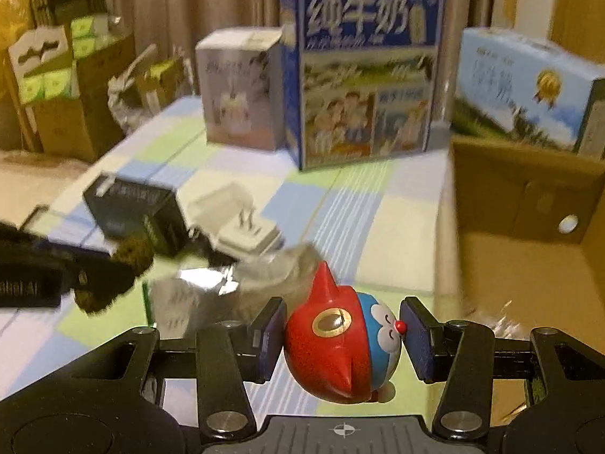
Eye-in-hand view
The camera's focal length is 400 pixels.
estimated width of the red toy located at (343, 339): 37 mm.
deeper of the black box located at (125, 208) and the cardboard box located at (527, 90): The cardboard box.
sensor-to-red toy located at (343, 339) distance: 114 mm.
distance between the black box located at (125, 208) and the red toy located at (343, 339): 388 mm.
